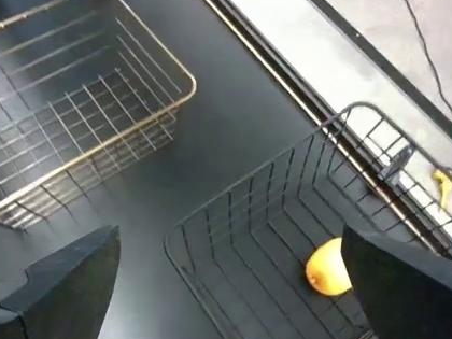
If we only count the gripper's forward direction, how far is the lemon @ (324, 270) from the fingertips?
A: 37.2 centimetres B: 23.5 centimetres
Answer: B: 23.5 centimetres
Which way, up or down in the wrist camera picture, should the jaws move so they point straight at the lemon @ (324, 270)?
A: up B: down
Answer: B: down
